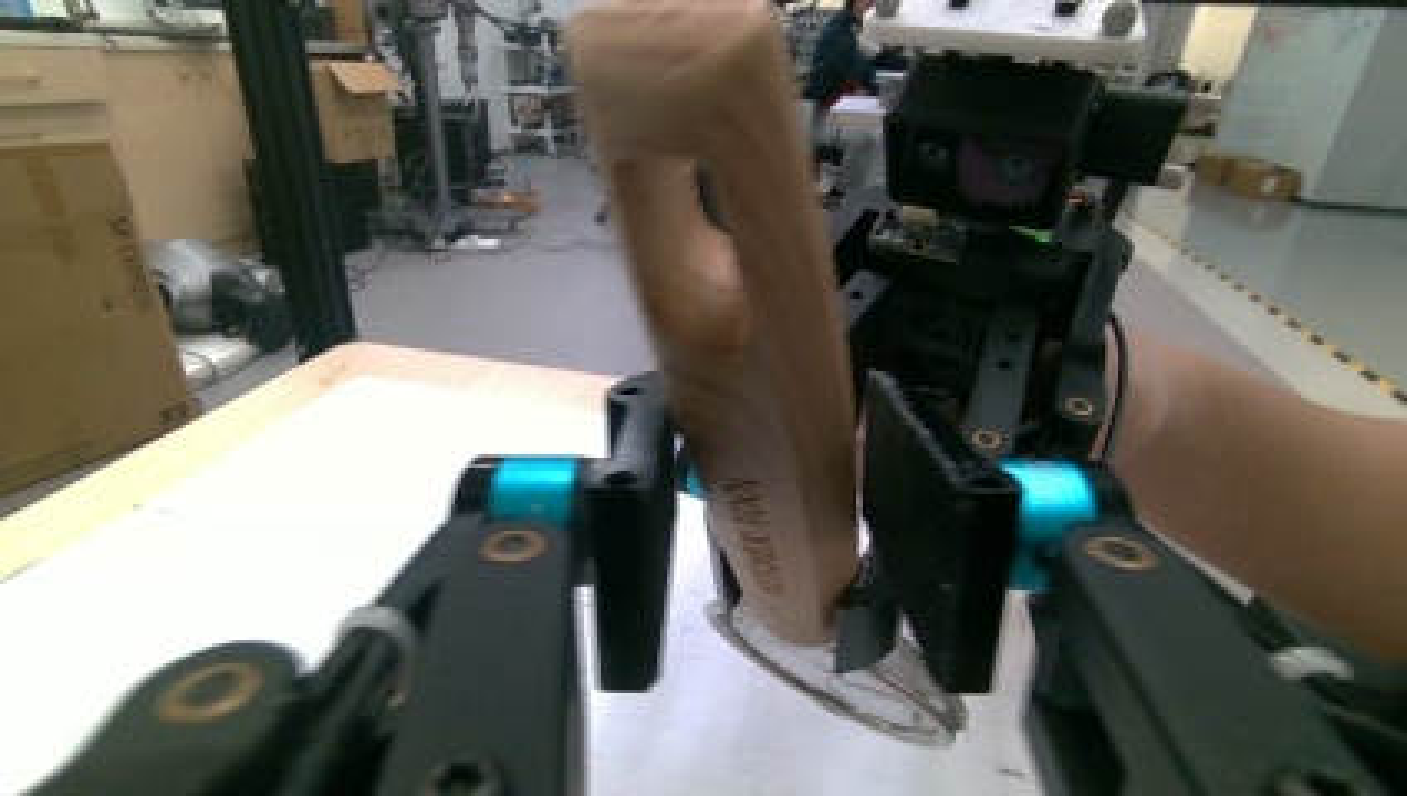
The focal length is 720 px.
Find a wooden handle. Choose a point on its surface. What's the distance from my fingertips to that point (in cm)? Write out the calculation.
Where the fingertips would meet: at (765, 446), depth ≈ 11.4 cm
Wooden handle: at (681, 67), depth ≈ 7.5 cm
Forward = object depth - fingertip depth = 7.5 - 11.4 = -3.9 cm
Right of the fingertips ≈ -1.2 cm
Down from the fingertips ≈ -4.2 cm
Straight-line distance = √(forward² + right² + down²) = √((-3.9)² + (-1.2)² + (-4.2)²) = 5.9 cm
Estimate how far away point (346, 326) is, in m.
1.332
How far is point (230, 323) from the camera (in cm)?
211.4
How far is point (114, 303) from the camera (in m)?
1.535
